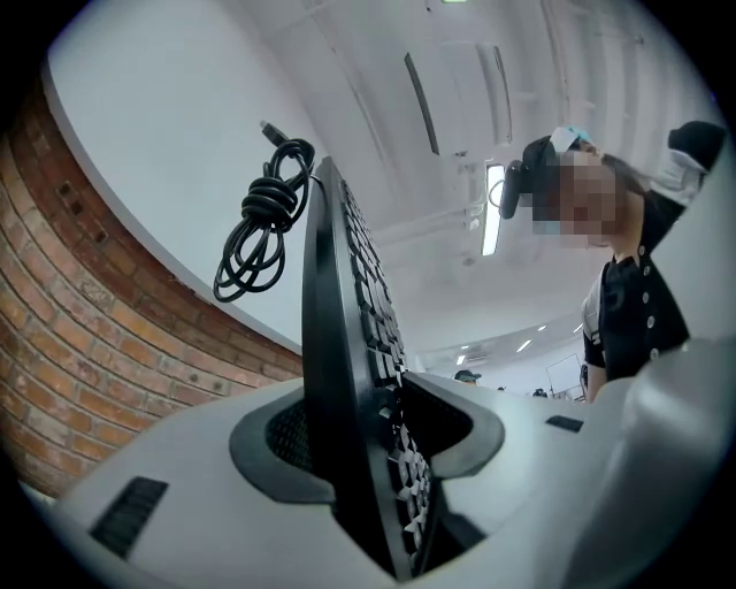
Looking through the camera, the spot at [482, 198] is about 1.7 m away.
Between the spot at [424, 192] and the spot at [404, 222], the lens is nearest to the spot at [424, 192].
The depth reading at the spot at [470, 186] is 1.6 m.
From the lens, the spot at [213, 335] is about 0.5 m away.
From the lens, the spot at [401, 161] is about 1.5 m away.
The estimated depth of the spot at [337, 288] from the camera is 0.1 m.
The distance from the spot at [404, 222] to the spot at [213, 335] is 2.1 m.
